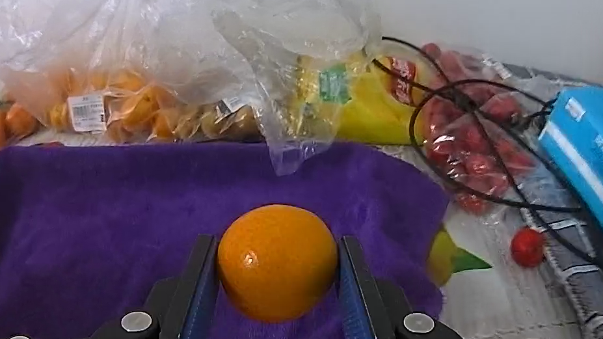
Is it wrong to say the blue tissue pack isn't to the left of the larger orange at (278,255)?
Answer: no
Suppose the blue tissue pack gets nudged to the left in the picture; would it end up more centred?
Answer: yes
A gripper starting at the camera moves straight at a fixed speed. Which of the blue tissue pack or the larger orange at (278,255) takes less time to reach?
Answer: the larger orange
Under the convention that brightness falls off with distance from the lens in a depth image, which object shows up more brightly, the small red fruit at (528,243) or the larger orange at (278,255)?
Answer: the larger orange
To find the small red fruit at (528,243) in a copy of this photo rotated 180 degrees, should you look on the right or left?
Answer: left
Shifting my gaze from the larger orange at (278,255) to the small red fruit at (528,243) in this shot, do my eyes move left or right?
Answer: right
